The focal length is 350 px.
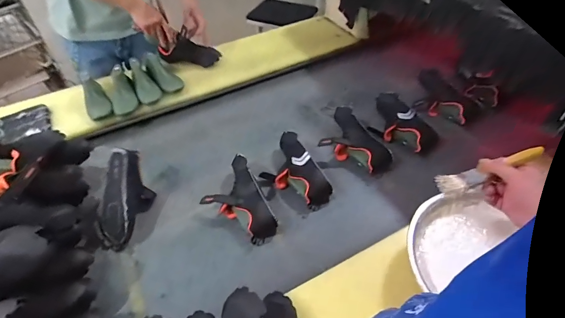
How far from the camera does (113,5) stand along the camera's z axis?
3.956 ft

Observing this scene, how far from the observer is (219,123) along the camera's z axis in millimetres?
1179

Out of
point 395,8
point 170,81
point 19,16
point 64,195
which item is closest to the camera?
point 64,195

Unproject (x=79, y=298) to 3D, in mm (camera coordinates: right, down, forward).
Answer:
(-410, 281, 704)

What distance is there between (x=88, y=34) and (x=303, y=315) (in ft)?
4.24

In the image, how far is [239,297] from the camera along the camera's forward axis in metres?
0.61

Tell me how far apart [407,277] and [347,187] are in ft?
0.97

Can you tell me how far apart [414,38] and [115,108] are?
107.6cm

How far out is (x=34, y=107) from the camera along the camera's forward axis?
120.3 cm

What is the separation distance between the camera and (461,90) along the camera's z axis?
3.668 ft

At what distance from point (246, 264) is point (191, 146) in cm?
49.7

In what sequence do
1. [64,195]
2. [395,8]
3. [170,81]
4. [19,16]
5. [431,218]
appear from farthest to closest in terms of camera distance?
[19,16] → [170,81] → [395,8] → [64,195] → [431,218]

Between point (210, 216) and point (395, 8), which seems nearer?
point (210, 216)

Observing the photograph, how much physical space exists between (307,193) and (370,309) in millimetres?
320

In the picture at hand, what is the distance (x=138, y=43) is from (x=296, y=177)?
3.145 feet

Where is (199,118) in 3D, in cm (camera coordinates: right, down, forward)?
(-28.2, -13.8, 118.6)

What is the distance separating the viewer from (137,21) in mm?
1238

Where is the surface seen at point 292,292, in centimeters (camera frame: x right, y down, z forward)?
(2.0, 27.2, 71.1)

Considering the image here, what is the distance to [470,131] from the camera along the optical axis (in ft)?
3.41

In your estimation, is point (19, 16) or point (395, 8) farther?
point (19, 16)

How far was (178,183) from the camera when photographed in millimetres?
1018

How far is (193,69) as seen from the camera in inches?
54.05

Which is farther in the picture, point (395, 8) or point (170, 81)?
point (170, 81)
